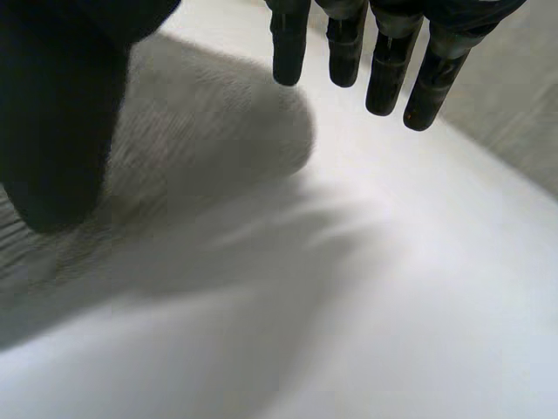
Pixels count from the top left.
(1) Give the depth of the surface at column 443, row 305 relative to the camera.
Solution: approximately 8.4 inches
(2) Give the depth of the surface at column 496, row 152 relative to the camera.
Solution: approximately 22.2 inches
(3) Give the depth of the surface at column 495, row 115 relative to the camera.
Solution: approximately 21.9 inches
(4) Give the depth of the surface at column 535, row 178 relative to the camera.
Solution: approximately 20.7 inches
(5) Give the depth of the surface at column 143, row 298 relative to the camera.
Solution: approximately 6.2 inches
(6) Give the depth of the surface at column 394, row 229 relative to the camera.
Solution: approximately 10.0 inches
